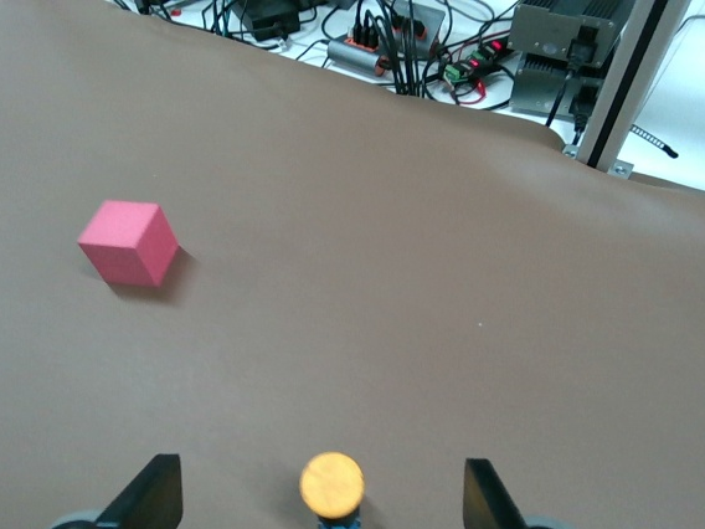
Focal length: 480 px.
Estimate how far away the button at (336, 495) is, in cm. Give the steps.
Physical span ≈ 3.8 cm
Opposite edges: (300, 495), (364, 495)
Span in pixels = 364 − 300 = 64 px
Depth = focal length × physical span / span in pixels = 480 × 3.8 / 64 = 28.5 cm
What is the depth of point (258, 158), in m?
0.60
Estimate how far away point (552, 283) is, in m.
0.46
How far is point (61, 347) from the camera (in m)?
0.45
